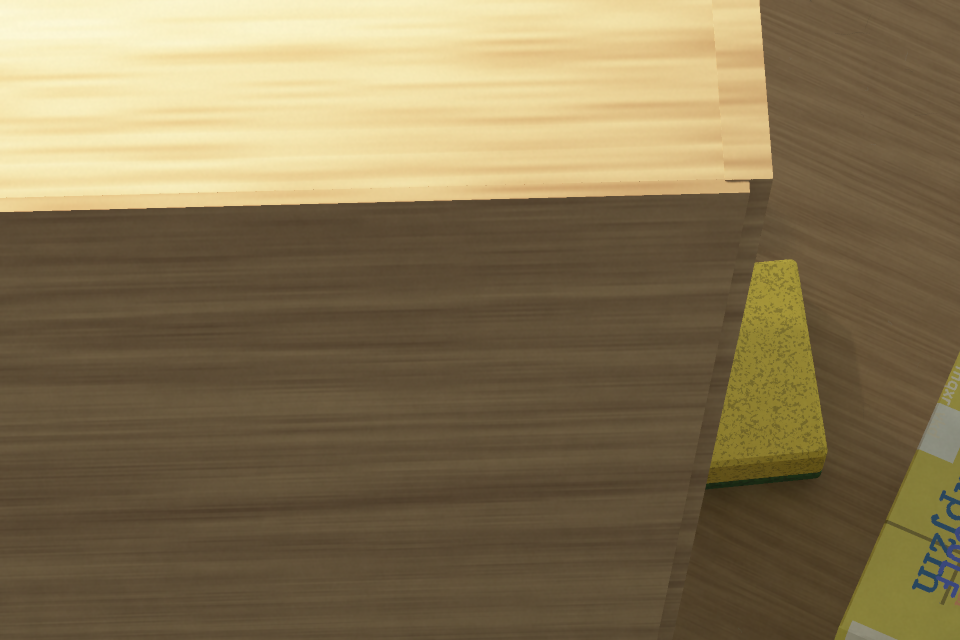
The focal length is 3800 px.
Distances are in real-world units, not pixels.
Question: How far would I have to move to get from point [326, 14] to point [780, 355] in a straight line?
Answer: 23.1 inches.

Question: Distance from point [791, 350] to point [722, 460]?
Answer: 2.2 inches.

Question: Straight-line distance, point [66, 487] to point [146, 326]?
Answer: 4.9 inches.

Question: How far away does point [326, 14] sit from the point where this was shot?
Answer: 39.1 inches.

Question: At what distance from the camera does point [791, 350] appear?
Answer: 61.1 inches.

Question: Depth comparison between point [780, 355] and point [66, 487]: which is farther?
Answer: Point [780, 355].

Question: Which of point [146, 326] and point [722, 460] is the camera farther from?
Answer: Point [722, 460].

